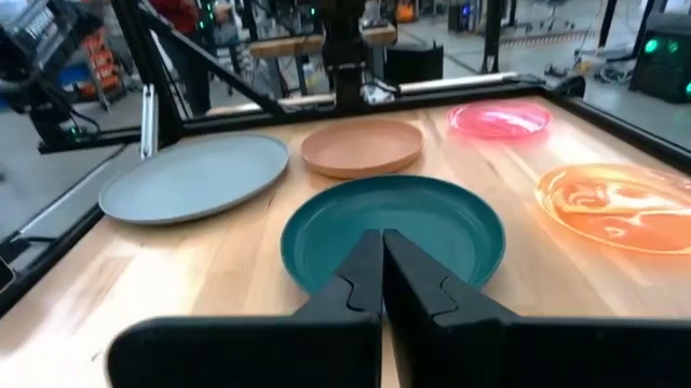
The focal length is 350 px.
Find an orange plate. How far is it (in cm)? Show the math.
Location: (358, 149)
Edges: (303, 156), (423, 141)
Size in pixels = sqrt((423 - 303)^2 + (156 - 141)^2) = 121 px
Real size: about 18.0 cm
Distance = focal length * real size / size in pixels = 350 * 18.0 / 121 = 52.1 cm
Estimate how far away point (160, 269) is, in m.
0.351
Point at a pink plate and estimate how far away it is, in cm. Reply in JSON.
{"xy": [498, 119], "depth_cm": 58.9}
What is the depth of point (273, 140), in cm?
58.8
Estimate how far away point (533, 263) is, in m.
0.300
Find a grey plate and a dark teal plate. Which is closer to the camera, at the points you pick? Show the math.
Grey plate: at (205, 174), depth: about 52.7 cm
Dark teal plate: at (418, 205), depth: about 38.4 cm
Depths: 38.4 < 52.7
Closer: dark teal plate
